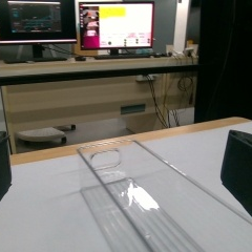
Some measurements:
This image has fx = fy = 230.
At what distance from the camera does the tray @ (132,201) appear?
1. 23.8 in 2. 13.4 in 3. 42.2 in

2

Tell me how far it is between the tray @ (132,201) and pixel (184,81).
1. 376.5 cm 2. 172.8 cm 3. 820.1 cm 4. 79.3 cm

2

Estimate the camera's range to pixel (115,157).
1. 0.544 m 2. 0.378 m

2

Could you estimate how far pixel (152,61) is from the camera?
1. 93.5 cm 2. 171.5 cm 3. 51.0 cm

2

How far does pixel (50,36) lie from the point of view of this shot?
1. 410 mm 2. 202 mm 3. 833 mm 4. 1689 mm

4

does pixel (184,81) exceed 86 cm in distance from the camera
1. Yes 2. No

1

